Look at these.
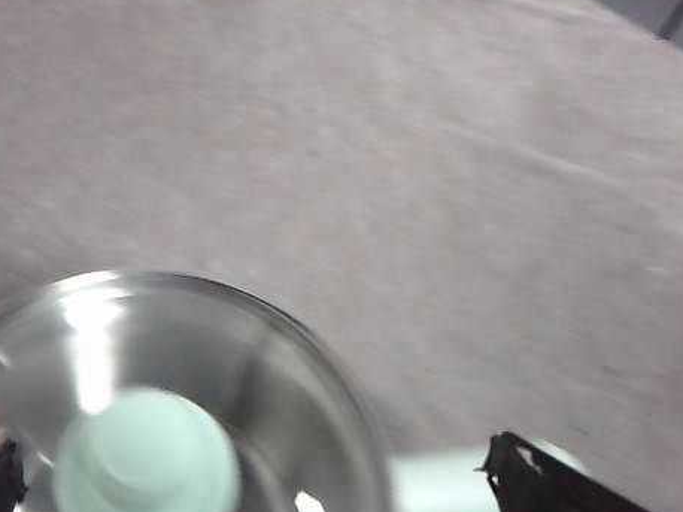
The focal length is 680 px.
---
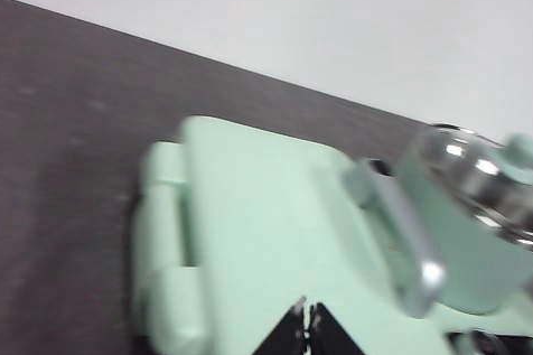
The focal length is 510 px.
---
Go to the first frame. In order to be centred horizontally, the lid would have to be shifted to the right.
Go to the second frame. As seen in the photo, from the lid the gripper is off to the left.
